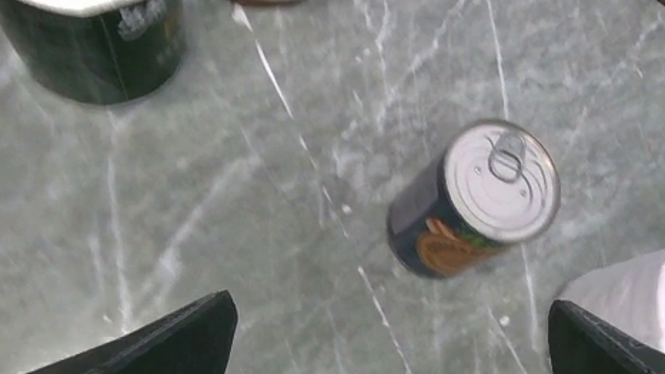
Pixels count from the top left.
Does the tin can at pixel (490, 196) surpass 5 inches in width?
nope
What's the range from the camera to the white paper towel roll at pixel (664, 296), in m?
Somewhere near 0.342 metres.
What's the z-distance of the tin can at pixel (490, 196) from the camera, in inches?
Somewhere near 12.4 inches.
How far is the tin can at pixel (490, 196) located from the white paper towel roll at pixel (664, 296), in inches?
approx 5.1 inches
